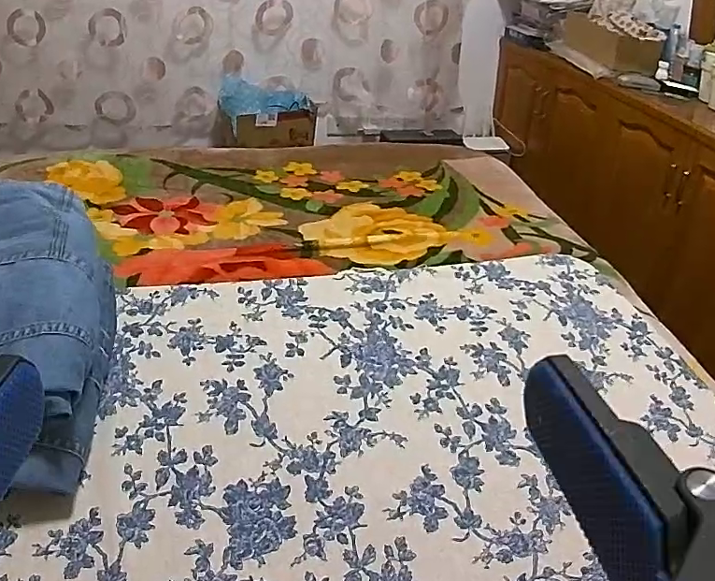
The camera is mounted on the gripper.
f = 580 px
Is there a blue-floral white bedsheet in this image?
Yep

